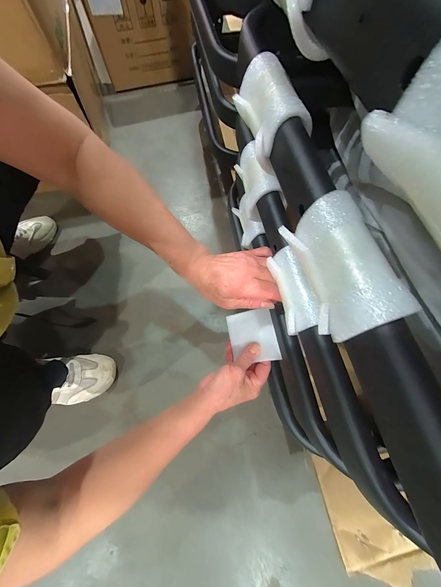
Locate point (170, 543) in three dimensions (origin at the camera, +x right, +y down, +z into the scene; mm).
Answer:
(-88, 437, 370)

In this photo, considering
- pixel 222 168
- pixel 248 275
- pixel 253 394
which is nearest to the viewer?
pixel 248 275

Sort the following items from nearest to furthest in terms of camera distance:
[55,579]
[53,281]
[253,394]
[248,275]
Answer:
[248,275] < [253,394] < [55,579] < [53,281]

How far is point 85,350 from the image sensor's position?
18.93 inches

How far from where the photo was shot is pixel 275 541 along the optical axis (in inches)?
15.13

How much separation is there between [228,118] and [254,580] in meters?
0.863

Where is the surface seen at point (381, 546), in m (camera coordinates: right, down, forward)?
(0.210, 0.332, 0.279)

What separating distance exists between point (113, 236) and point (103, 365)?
1.147 feet

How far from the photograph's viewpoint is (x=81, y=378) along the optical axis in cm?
42.6

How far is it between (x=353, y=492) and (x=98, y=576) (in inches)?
17.38

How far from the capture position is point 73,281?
1.766 ft

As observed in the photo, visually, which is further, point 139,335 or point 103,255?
point 103,255

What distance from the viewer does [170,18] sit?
716 mm

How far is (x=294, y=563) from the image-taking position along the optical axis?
14.86 inches

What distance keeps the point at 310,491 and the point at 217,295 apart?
43.1 centimetres

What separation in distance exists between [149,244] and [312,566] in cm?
60.6

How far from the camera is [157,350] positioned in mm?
490

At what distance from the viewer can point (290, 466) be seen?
0.405 meters

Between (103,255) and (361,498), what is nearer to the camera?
(361,498)

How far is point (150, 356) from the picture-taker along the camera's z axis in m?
0.484

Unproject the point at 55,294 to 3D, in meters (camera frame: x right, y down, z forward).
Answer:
(-0.409, 0.003, 0.526)

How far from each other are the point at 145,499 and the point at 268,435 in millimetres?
261

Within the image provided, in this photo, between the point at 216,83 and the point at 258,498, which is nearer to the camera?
the point at 258,498
